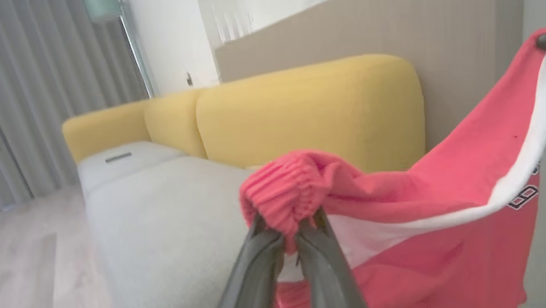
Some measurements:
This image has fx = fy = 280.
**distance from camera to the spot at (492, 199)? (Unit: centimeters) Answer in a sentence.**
The camera sees the spot at (492, 199) at a depth of 13.8 cm.

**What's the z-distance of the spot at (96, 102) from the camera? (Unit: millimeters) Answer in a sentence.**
Seen from the camera, the spot at (96, 102) lies at a depth of 3202 mm.

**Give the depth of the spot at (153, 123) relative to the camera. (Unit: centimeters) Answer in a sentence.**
The depth of the spot at (153, 123) is 234.7 cm.

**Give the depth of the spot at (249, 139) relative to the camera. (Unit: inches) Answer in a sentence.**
The spot at (249, 139) has a depth from the camera of 45.6 in.

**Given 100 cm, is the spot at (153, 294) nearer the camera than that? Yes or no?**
Yes.

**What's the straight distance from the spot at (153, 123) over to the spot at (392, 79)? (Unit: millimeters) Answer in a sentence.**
The spot at (153, 123) and the spot at (392, 79) are 2055 mm apart.

